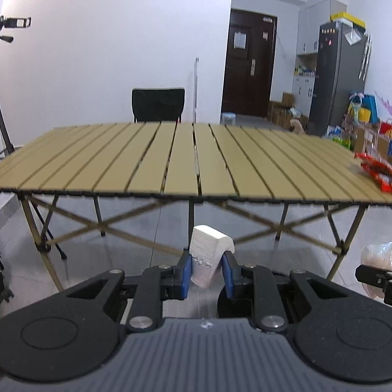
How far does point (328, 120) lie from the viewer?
2.398 metres

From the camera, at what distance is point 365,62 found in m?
1.932

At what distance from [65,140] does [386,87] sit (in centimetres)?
312.1

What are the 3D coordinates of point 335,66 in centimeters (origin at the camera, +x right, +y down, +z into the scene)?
(170.1, -162.6, 204.6)

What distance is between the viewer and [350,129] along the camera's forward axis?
7.173 feet

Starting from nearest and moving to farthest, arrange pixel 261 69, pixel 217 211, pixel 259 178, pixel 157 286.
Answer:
pixel 157 286, pixel 259 178, pixel 217 211, pixel 261 69

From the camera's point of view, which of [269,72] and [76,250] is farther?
[269,72]

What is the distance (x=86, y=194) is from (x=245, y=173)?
29.4cm

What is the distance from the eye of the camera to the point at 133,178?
38.7cm

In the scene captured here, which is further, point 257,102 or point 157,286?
point 257,102

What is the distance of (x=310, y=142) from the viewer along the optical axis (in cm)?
71.5

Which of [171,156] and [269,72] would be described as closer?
[171,156]

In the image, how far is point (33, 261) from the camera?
0.779 m

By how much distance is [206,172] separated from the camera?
42.1 centimetres

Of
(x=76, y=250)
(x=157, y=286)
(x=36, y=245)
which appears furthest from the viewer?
(x=76, y=250)

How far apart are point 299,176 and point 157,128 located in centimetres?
49.1

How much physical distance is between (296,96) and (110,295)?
177.25 inches

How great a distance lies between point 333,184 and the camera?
41.6 centimetres

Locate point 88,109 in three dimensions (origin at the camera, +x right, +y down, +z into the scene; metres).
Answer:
(-1.031, -0.823, 1.853)

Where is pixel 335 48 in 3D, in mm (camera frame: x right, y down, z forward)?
(1700, -1867, 1960)

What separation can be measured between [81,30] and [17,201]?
1598mm

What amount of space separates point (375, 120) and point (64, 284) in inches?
125.42

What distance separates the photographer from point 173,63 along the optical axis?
66.53 inches
